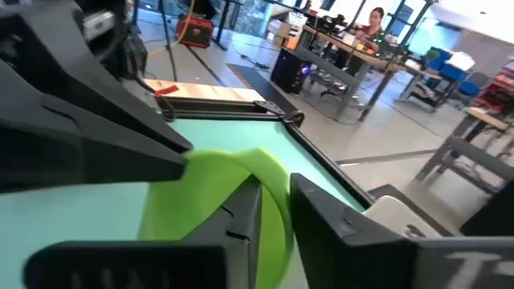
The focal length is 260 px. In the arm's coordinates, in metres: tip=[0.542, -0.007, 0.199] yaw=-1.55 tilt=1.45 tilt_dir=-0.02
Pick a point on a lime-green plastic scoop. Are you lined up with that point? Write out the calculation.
Lime-green plastic scoop: pixel (185, 200)
Where the gripper would land if it went straight down: (280, 187)
Offset right in the picture: about -0.037 m
Offset up in the picture: about 0.003 m
Picture right, in the arm's axes = (cos(yaw), sin(yaw)) = (cos(-1.55), sin(-1.55)) = (0.021, -1.000)
Picture up, in the arm's axes = (-sin(yaw), cos(yaw)) = (1.000, 0.021)
Move = offset right * picture right + offset up * picture up = -0.037 * (0.021, -1.000) + 0.003 * (1.000, 0.021) = (0.002, 0.037) m
New position = tip + move = (0.542, -0.007) + (0.002, 0.037) = (0.544, 0.030) m
Length of the move = sqrt(0.002^2 + 0.037^2) = 0.037 m
Lined up (within 0.02 m)? 0.037 >= 0.02, so no
